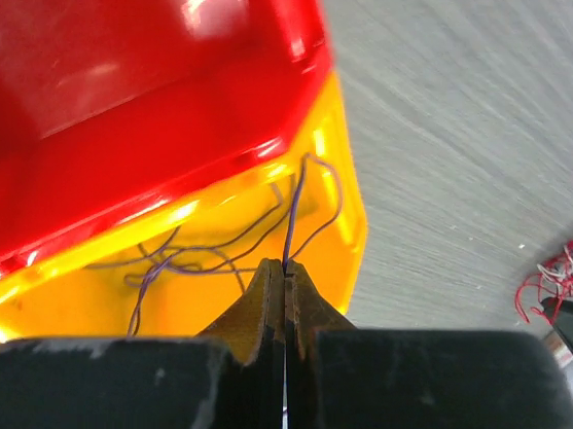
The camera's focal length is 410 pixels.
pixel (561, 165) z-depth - 13 in
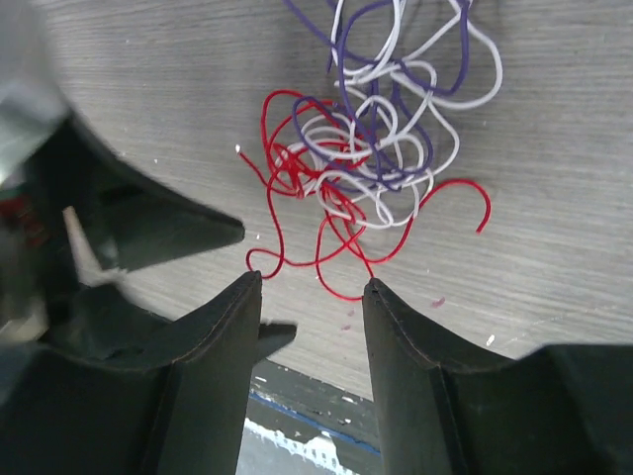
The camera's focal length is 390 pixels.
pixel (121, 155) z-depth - 12 in
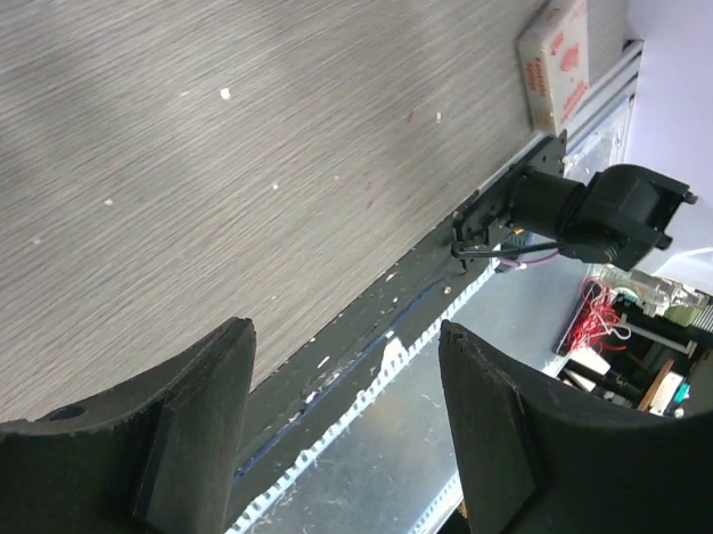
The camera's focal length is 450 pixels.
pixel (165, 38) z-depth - 8 in
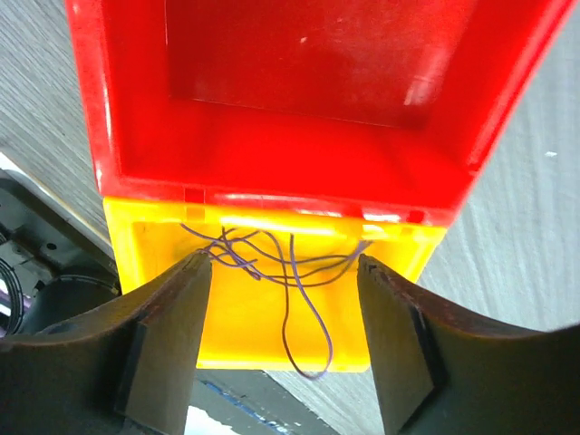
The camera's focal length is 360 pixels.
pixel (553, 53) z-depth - 7 in
